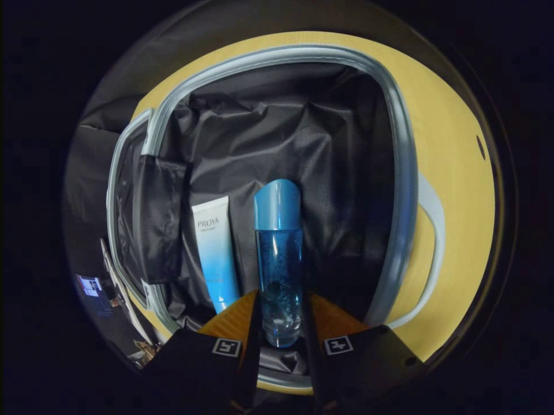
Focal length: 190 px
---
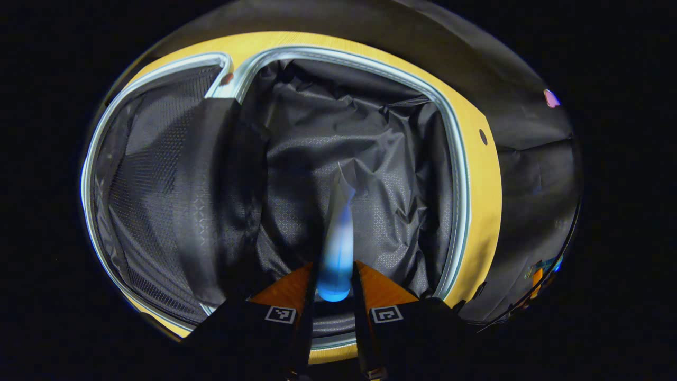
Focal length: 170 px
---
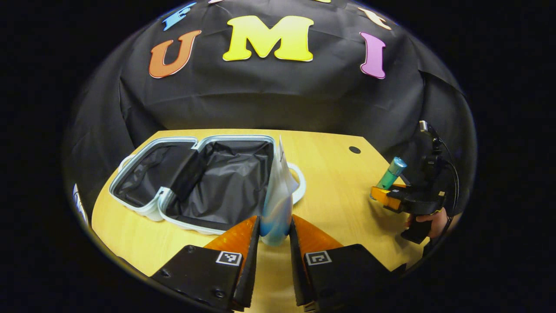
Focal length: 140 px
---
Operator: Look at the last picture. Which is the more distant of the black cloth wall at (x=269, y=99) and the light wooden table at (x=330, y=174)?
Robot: The black cloth wall
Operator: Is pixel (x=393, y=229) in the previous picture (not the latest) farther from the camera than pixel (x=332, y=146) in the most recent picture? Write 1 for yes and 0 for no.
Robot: 0
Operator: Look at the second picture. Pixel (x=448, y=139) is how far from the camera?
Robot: 6.0in
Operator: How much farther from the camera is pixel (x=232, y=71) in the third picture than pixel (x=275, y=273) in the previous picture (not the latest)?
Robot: 10.9in
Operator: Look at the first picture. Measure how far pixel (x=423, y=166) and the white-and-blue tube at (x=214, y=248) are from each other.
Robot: 9.1in
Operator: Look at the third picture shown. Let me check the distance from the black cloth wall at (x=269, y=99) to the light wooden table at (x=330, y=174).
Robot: 15.1in
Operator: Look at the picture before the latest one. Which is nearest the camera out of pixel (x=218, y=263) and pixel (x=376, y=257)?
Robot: Pixel (x=218, y=263)
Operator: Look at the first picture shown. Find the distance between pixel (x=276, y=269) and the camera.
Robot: 5.0in
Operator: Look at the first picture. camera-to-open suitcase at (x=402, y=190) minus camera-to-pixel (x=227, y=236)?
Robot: -3.2in
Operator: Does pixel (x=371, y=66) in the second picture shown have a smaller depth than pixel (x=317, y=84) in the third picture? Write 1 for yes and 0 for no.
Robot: 1
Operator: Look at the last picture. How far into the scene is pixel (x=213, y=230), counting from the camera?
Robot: 7.1in
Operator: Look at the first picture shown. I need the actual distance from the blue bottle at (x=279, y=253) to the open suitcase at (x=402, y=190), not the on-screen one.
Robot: 3.7in
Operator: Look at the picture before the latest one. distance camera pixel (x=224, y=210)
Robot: 3.5in
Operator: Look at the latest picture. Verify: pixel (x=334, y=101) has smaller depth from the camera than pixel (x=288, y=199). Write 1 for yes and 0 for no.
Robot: 0
